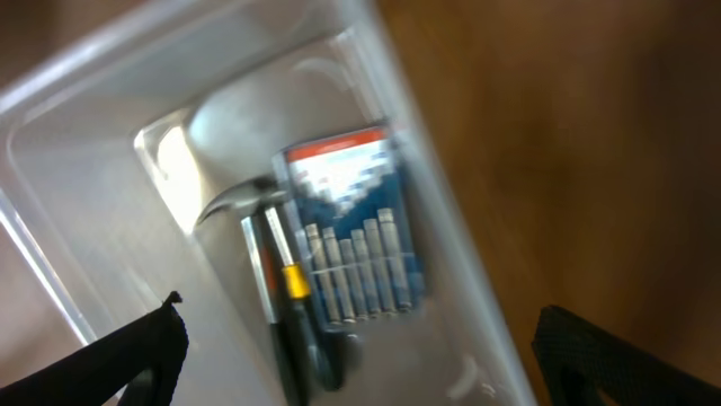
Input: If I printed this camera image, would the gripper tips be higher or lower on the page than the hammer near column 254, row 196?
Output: lower
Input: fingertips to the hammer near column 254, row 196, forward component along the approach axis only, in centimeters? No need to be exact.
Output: around 17cm
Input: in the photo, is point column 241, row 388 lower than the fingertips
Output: yes
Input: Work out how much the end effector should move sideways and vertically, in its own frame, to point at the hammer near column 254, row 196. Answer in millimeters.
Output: left: 75mm / down: 34mm
